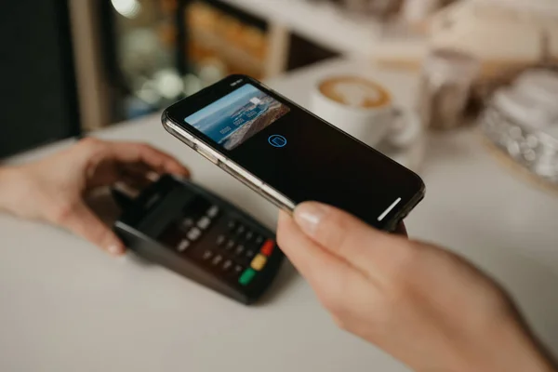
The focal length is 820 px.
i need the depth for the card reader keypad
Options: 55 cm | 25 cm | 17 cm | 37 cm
55 cm
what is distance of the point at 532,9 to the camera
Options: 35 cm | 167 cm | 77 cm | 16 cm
77 cm
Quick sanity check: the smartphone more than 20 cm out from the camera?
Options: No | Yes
Yes
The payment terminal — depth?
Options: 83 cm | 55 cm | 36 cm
55 cm
